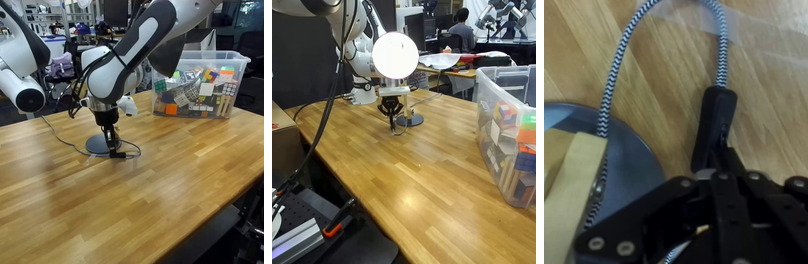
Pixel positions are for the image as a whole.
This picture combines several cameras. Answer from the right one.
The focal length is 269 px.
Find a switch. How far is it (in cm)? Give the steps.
Location: (714, 120)
Opposite edges: (698, 127), (728, 134)
Apparent size = √((728 − 698)² + (134 − 127)²) = 31 px
Real size ≈ 1.9 cm
Distance = focal length × real size / apparent size = 269 × 1.9 / 31 = 16.5 cm
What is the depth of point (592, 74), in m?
0.17
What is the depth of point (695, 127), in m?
0.18
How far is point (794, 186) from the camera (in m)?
0.12
